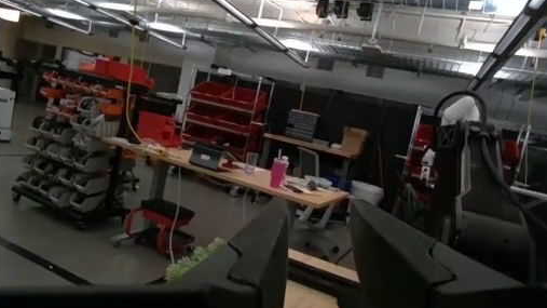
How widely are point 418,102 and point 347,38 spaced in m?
1.218

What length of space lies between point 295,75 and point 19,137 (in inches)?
158.49

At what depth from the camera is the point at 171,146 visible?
292.2 cm

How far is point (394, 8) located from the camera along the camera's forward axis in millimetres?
3717

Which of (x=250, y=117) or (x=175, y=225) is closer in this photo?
(x=175, y=225)

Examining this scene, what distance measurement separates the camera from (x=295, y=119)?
4743 mm

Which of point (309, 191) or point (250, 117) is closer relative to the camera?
point (309, 191)

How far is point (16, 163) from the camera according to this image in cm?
445.2

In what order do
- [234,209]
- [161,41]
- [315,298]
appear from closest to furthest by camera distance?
[315,298] < [234,209] < [161,41]

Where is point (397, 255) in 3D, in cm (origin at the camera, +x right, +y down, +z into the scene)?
(2.5, 2.1, 6.9)

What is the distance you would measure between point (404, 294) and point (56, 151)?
11.921 feet

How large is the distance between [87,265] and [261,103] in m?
3.073

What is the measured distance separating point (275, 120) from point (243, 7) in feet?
4.973

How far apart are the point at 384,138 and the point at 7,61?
5382 millimetres

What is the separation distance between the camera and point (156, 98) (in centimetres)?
321.8

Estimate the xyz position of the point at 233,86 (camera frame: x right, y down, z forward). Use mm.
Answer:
(-563, -954, 5027)

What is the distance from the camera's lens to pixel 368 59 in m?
4.700

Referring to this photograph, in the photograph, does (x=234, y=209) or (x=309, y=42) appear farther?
(x=309, y=42)

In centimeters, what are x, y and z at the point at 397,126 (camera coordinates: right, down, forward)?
(157.0, -34.1, 435.0)

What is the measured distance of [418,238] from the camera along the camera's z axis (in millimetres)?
75

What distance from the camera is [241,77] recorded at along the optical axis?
5036 millimetres

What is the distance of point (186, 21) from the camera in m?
5.064

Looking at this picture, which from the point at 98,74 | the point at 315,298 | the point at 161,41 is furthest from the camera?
the point at 161,41
